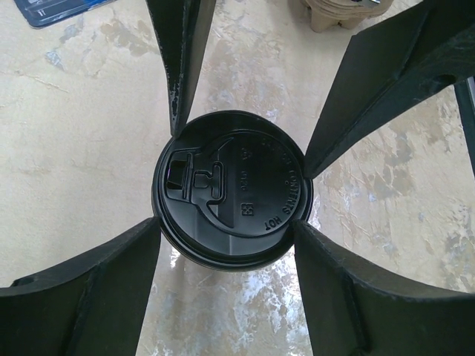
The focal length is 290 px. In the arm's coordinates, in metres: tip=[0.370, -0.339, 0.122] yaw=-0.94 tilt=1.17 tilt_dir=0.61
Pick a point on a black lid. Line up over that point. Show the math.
Black lid: pixel (230, 189)
Going straight down, the gripper lands at: (226, 228)
Error right in the picture ≈ 0.001 m
Error up in the picture ≈ 0.019 m
Picture right, in the arm's axes = (cos(yaw), sin(yaw)) = (cos(-0.94), sin(-0.94)) = (0.590, -0.808)
Picture up, in the arm's axes = (-sin(yaw), cos(yaw)) = (0.808, 0.590)
Move = error right * picture right + error up * picture up = 0.001 * (0.590, -0.808) + 0.019 * (0.808, 0.590) = (0.016, 0.010) m
Target = tip + move = (0.370, -0.339) + (0.016, 0.010) = (0.386, -0.329) m
Distance to move = sqrt(0.016^2 + 0.010^2) = 0.019 m
Already lined up (within 0.02 m)? 0.019 < 0.02, so yes
